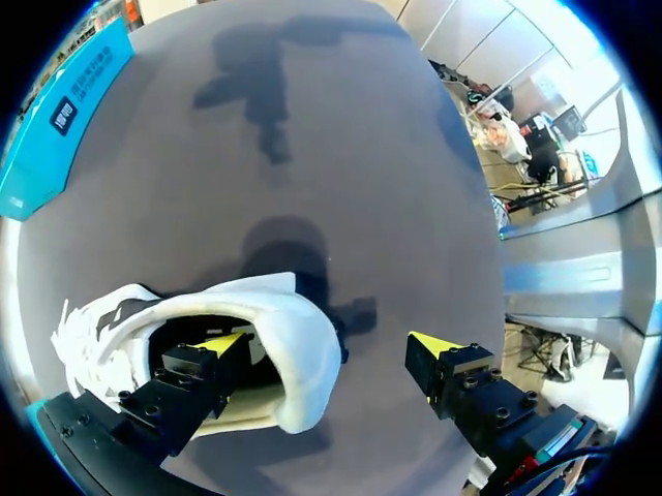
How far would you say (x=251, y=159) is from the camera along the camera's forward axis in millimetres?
185

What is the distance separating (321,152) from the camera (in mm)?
200

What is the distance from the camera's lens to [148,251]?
0.15 metres

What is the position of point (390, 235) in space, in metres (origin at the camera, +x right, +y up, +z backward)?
(0.058, 0.017, -0.202)

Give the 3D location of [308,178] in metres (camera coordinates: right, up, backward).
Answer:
(-0.019, 0.069, -0.194)

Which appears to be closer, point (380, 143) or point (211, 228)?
point (211, 228)

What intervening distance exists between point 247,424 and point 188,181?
203 millimetres

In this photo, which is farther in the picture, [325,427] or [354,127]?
[354,127]

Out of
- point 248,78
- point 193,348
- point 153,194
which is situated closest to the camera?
point 193,348

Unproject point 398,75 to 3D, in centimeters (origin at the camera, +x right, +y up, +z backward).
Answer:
(10.8, 27.8, -24.5)

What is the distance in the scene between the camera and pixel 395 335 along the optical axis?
0.19 meters

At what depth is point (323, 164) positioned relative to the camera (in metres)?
0.20

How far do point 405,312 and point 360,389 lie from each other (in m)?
0.09

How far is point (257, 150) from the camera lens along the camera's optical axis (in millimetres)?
187

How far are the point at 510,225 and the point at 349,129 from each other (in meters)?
0.67

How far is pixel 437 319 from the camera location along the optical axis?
0.20m

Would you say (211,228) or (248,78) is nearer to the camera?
(211,228)

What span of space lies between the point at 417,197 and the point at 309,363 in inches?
7.95

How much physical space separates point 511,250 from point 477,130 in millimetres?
1550

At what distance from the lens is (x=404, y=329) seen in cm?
19.4

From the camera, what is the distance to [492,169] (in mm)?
1335

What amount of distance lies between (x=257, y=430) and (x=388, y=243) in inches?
8.91

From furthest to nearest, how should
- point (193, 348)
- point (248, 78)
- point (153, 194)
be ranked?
point (248, 78), point (153, 194), point (193, 348)
